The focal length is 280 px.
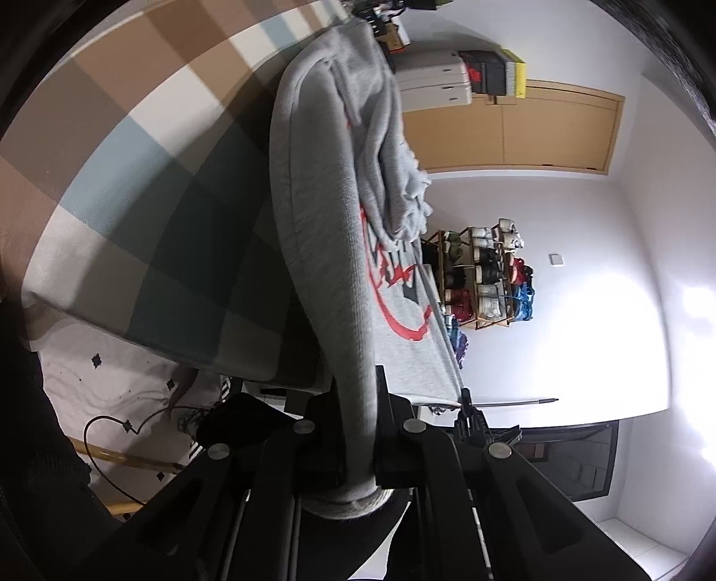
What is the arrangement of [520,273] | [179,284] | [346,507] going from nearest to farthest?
[346,507]
[179,284]
[520,273]

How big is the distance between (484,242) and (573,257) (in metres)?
0.70

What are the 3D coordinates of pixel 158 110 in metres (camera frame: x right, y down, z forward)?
(-0.092, -0.090, 0.079)

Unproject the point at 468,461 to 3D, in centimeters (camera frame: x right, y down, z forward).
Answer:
(3.3, 4.6, 6.6)

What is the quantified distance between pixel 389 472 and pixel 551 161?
2.43m

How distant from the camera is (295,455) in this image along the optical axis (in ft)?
0.22

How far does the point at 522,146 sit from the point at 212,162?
7.292ft

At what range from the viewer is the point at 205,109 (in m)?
0.10

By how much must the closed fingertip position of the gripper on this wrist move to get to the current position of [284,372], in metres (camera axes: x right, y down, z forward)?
(-0.047, 0.012, 0.047)

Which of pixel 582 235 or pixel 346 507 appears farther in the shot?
pixel 582 235

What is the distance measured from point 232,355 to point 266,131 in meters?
0.15

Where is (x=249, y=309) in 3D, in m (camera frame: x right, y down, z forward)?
(-0.061, 0.004, 0.151)

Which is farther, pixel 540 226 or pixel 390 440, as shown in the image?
pixel 540 226

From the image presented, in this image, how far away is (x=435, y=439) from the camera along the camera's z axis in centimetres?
7.1

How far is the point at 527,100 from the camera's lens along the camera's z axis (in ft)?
3.77

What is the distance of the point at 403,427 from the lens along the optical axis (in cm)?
7.8

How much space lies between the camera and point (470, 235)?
145.5cm

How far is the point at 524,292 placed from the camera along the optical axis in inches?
50.64

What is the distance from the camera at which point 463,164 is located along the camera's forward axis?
73.69 inches

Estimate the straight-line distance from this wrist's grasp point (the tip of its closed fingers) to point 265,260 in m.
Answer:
0.09

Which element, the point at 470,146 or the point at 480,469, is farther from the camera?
the point at 470,146

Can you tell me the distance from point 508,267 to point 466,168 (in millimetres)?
1032

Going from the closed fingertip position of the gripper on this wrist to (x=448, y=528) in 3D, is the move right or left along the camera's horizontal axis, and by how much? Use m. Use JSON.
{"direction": "right", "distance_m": 0.019}

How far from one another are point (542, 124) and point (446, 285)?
141.3 cm

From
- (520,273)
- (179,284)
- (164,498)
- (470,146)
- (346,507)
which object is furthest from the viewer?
(470,146)

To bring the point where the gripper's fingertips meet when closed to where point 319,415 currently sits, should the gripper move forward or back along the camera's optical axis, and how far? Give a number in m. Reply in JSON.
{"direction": "back", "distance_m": 0.043}

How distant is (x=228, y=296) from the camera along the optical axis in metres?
0.14
